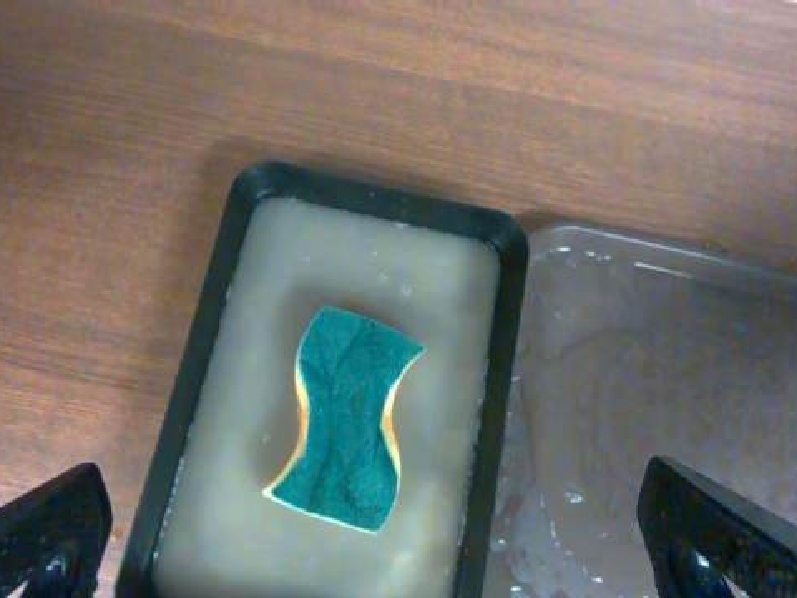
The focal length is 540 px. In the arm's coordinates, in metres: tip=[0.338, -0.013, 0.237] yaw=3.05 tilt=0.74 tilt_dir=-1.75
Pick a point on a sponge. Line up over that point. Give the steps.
Sponge: at (346, 417)
Where the gripper would land: (344, 467)
Offset right in the picture ≈ 0.000 m
Offset up in the picture ≈ 0.027 m
Picture right, in the arm's axes = (cos(yaw), sin(yaw)) = (cos(3.05), sin(3.05)) = (-0.996, 0.091)
Picture up, in the arm's axes = (-sin(yaw), cos(yaw)) = (-0.091, -0.996)
Move = offset right · picture right + offset up · picture up = 0.000 · (-0.996, 0.091) + 0.027 · (-0.091, -0.996) = (-0.002, -0.027) m
New position = tip + move = (0.338, -0.013) + (-0.002, -0.027) = (0.336, -0.040) m
Distance to move = √((-0.002)² + (-0.027)²) = 0.027 m
Lined up before the move (within 0.02 m)? 0.027 ≥ 0.02, so no
